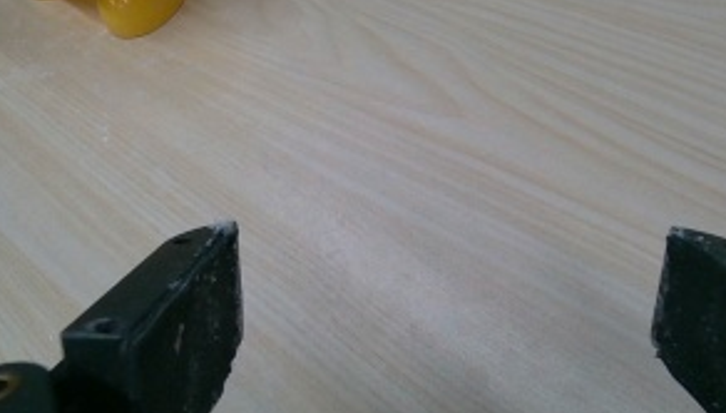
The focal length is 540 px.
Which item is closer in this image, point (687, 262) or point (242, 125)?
point (687, 262)

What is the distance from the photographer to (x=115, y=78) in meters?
0.23

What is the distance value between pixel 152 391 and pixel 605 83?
191 millimetres

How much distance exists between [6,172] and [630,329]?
21.4 centimetres

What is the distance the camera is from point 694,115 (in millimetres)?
188

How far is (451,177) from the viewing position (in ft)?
0.59

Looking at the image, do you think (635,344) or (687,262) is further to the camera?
(635,344)

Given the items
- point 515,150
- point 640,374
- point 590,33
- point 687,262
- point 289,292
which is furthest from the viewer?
point 590,33

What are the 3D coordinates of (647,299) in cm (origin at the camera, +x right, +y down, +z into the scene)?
(8.1, 2.7, 14.9)

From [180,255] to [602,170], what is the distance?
0.474ft

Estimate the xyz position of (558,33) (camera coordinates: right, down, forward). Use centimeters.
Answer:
(8.1, -7.2, 22.0)

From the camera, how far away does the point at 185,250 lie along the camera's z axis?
0.282 feet

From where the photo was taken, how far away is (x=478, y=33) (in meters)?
0.22

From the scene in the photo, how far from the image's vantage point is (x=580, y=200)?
17.1 centimetres

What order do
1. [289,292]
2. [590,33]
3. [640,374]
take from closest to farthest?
[640,374] < [289,292] < [590,33]

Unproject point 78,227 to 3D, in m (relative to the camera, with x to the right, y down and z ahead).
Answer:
(-0.093, 0.007, 0.183)

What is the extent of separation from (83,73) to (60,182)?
2.35 inches

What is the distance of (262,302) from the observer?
161mm

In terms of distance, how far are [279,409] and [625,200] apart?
0.12 m

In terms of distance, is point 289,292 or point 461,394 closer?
point 461,394

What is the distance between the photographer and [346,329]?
0.15 m

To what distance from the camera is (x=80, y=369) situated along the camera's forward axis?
0.211 ft

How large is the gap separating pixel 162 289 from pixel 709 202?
16.6 centimetres
